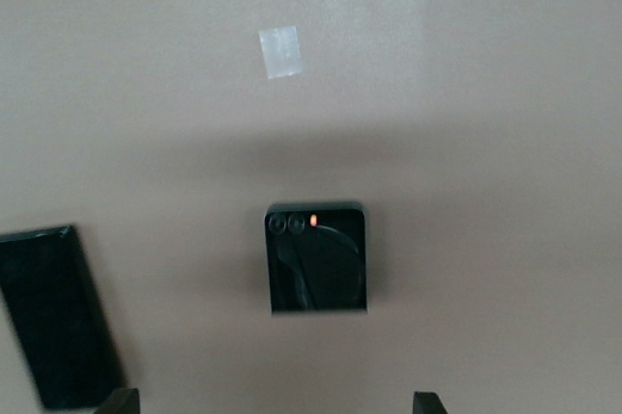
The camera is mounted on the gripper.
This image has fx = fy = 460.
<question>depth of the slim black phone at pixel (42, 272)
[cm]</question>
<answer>About 34.7 centimetres from the camera.</answer>
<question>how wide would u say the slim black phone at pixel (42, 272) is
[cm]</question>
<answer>I'd estimate 7.3 centimetres.</answer>
